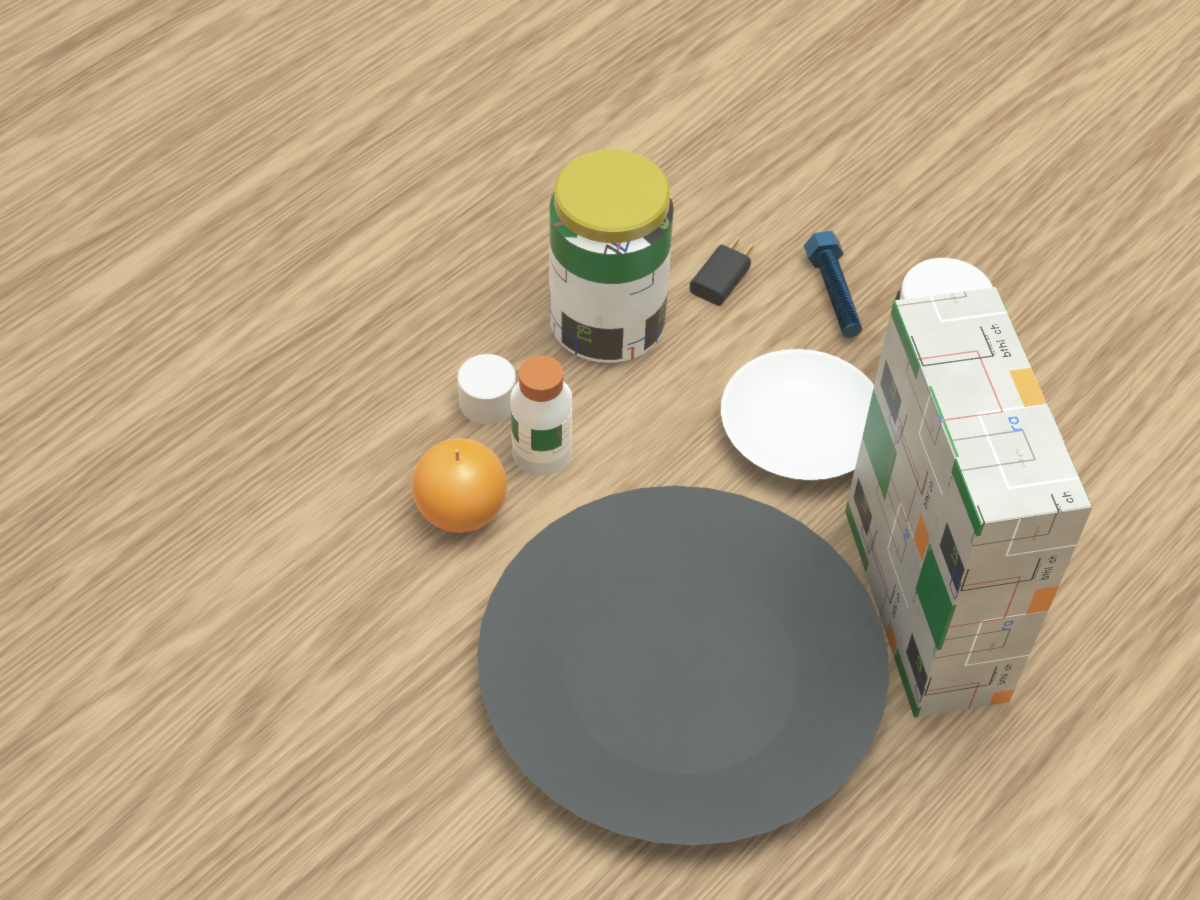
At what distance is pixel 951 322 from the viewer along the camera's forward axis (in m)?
1.044

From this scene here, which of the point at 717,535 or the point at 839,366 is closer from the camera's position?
the point at 717,535

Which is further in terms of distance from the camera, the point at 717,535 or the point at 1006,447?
the point at 717,535

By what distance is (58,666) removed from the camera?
114.6cm

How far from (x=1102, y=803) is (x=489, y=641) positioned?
399 mm

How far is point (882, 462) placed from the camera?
1124 mm

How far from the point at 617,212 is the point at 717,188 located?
0.776ft

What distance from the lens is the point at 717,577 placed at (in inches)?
46.93

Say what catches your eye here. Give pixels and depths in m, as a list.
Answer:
- box (961, 500): 0.983 m
- bolt (836, 285): 1.334 m

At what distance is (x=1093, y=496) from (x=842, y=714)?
0.267m

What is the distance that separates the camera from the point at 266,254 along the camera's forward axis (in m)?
1.366

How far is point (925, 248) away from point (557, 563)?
420 millimetres

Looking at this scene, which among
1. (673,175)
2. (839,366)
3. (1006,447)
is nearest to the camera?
(1006,447)

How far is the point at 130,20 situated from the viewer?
5.010ft

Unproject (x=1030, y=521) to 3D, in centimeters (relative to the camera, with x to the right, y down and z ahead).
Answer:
(23.6, 3.9, 96.6)

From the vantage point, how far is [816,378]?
129.1 centimetres

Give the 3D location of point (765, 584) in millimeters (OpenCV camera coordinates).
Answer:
(111, 91, 1186)

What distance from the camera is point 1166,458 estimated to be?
126.5cm
